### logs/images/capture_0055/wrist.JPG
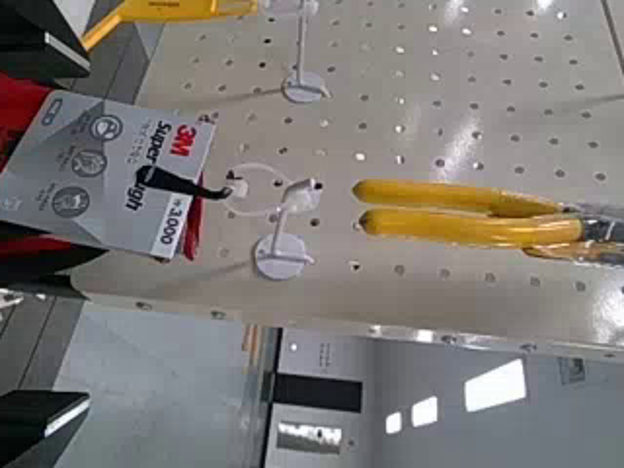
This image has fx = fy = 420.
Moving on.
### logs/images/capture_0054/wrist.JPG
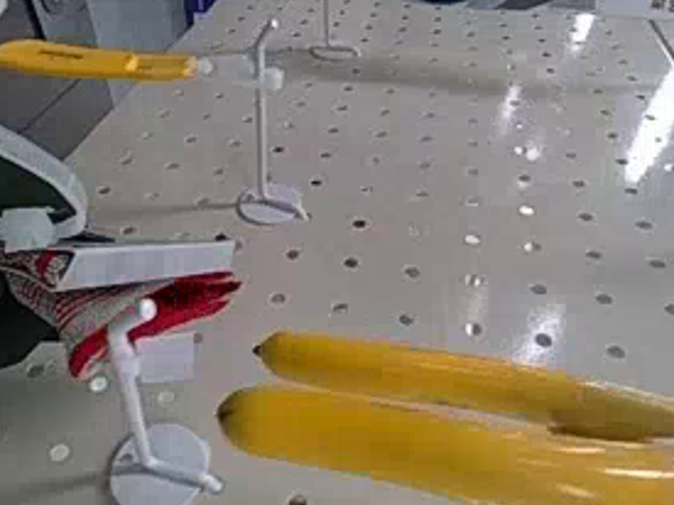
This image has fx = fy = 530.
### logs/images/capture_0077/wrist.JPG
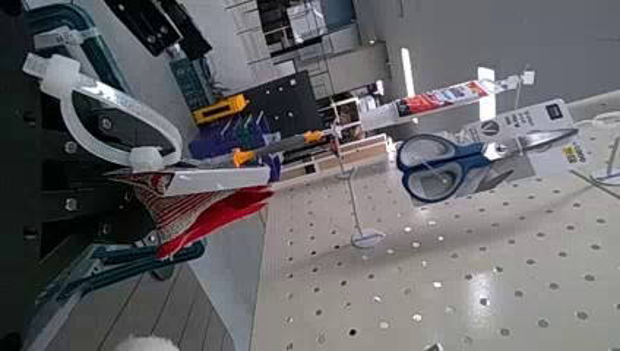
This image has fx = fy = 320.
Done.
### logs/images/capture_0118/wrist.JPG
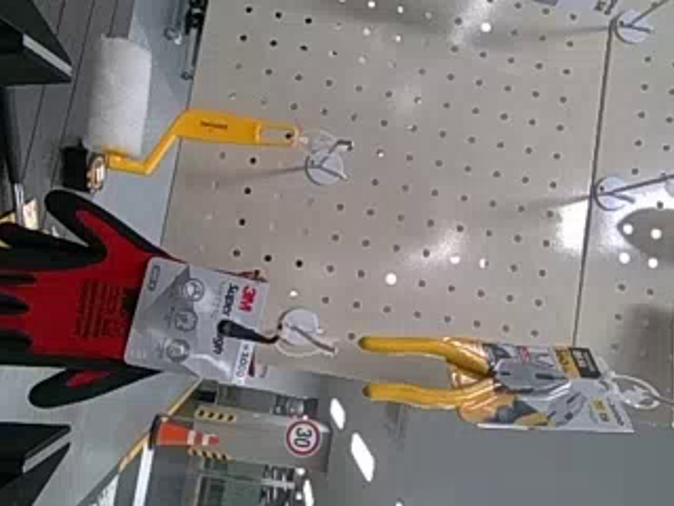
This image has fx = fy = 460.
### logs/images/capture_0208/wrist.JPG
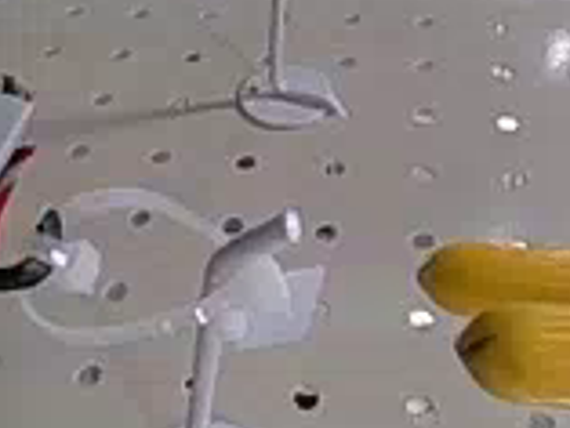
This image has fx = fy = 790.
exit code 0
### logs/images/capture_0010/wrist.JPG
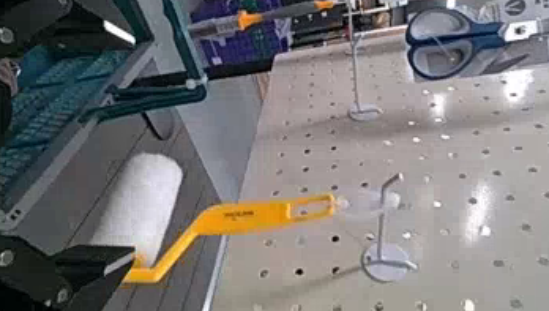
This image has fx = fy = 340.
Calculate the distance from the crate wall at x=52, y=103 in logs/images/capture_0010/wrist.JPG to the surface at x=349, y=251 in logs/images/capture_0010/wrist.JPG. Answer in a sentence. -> The Euclidean distance from the crate wall at x=52, y=103 in logs/images/capture_0010/wrist.JPG to the surface at x=349, y=251 in logs/images/capture_0010/wrist.JPG measures 335 mm.
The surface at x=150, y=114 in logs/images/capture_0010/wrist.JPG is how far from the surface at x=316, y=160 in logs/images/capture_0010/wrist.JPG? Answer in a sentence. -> The surface at x=316, y=160 in logs/images/capture_0010/wrist.JPG and the surface at x=150, y=114 in logs/images/capture_0010/wrist.JPG sit about 439 mm from each other.
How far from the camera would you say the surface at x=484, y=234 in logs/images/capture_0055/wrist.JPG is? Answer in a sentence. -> From the lens, the surface at x=484, y=234 in logs/images/capture_0055/wrist.JPG is about 172 mm away.
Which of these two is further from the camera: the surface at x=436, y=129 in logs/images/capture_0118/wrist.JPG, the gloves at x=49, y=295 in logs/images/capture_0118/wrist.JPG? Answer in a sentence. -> Between the surface at x=436, y=129 in logs/images/capture_0118/wrist.JPG and the gloves at x=49, y=295 in logs/images/capture_0118/wrist.JPG, the object deeper in the scene is the surface at x=436, y=129 in logs/images/capture_0118/wrist.JPG.
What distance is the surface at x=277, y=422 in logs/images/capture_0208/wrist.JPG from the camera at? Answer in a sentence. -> Measured from the camera, the surface at x=277, y=422 in logs/images/capture_0208/wrist.JPG is 196 mm away.
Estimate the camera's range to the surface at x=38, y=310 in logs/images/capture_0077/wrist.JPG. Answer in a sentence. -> The z-distance from the camera to the surface at x=38, y=310 in logs/images/capture_0077/wrist.JPG is 247 mm.
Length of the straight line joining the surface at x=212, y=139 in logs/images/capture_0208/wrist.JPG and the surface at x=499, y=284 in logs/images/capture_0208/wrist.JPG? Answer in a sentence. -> A straight line from the surface at x=212, y=139 in logs/images/capture_0208/wrist.JPG to the surface at x=499, y=284 in logs/images/capture_0208/wrist.JPG would be 163 mm long.
